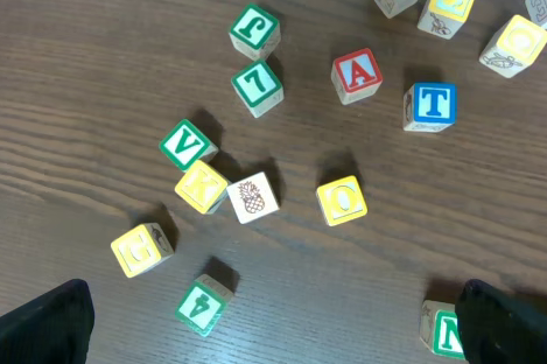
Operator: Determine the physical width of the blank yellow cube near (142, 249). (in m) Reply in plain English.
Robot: About 0.038m, judging by the image.
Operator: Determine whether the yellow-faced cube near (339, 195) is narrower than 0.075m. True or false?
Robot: True
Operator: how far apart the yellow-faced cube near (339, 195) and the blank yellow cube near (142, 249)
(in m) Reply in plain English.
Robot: Roughly 0.150m in a straight line.
